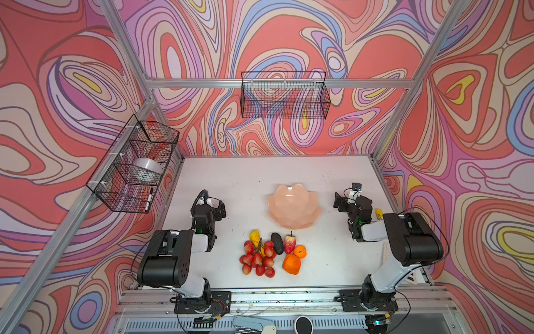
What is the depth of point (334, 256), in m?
0.862
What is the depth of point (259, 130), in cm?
115.2
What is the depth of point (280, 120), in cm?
110.4
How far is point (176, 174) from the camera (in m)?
1.214
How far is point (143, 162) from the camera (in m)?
0.765
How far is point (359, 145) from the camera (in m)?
1.249
